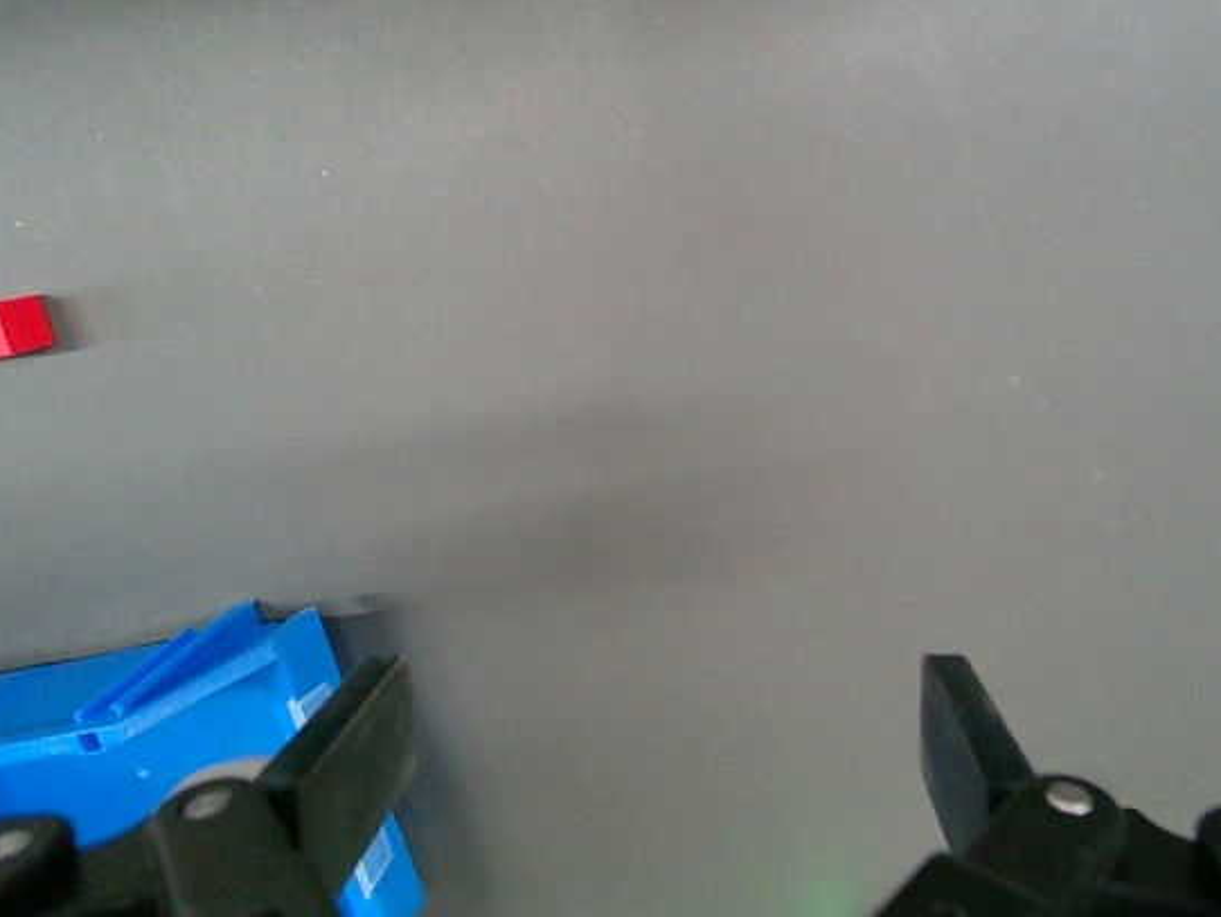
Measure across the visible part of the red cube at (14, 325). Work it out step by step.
Real span ≈ 3.6 cm
Edge pixels: (11, 300), (18, 354)
Apparent span = √((18 − 11)² + (354 − 300)²) = 54 px
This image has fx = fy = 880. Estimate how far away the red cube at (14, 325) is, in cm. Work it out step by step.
Distance = focal length × real span / apparent span = 880 × 3.6 / 54 = 58.7 cm
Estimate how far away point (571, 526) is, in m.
0.603
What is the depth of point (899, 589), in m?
0.599
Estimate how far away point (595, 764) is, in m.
0.653
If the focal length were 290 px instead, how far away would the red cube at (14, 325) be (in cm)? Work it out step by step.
Distance = focal length × real span / apparent span = 290 × 3.6 / 54 = 19.3 cm
